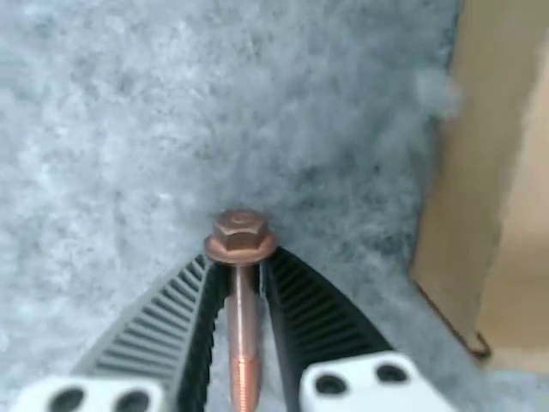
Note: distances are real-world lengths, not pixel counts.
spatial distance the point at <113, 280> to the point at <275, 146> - 69 millimetres
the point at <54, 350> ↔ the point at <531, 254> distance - 161 millimetres
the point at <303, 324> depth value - 92 millimetres
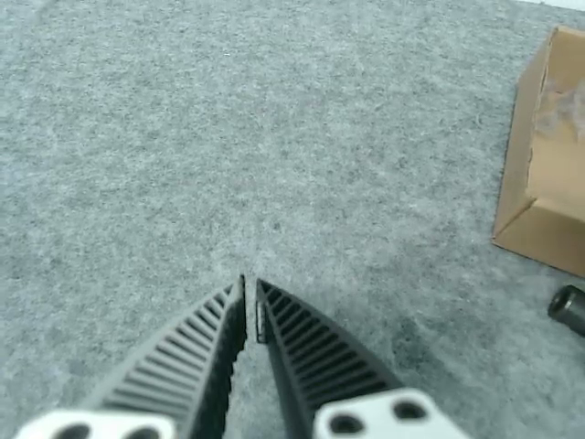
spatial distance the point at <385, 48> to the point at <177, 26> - 158 millimetres
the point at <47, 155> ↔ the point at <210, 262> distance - 125 millimetres
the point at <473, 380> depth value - 201 millimetres
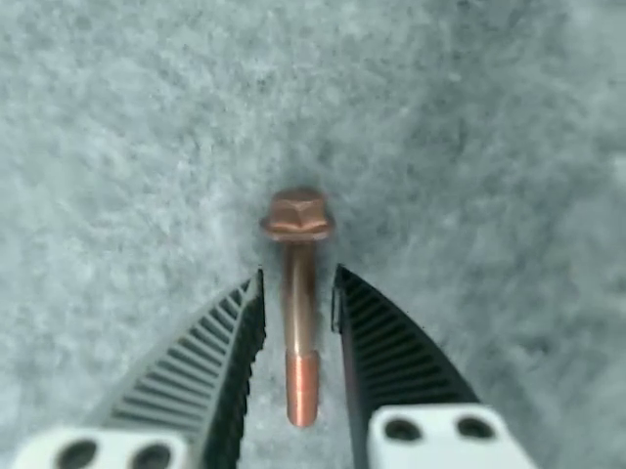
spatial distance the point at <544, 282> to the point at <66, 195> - 141 millimetres
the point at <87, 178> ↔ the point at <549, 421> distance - 161 millimetres
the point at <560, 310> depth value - 134 millimetres
